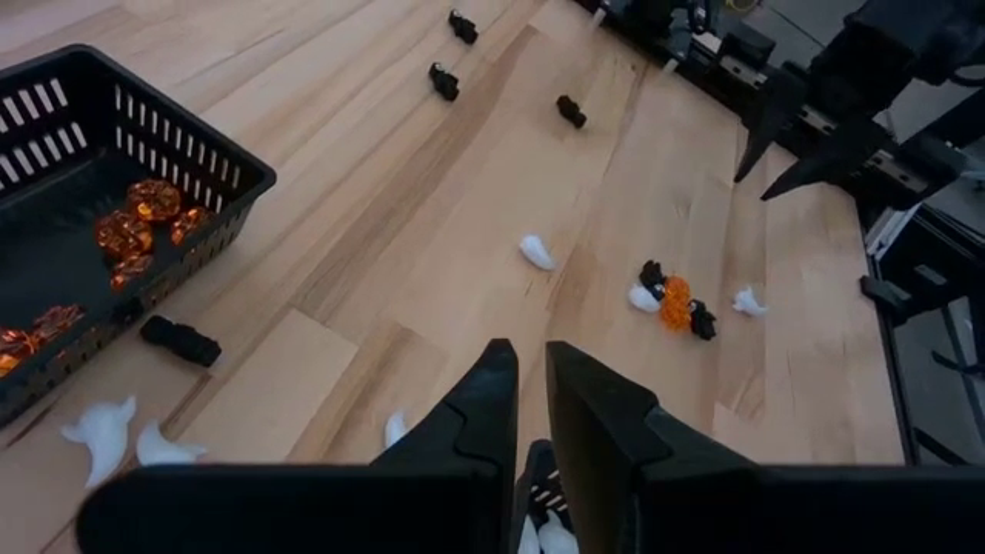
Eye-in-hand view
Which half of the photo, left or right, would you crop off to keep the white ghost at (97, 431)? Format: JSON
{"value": "right"}

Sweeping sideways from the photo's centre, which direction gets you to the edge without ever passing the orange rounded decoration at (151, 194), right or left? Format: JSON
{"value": "right"}

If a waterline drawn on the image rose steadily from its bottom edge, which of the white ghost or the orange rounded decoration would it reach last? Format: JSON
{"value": "the orange rounded decoration"}

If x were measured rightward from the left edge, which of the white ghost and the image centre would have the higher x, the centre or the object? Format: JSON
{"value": "the centre"}

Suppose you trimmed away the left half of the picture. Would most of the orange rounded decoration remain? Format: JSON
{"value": "no"}

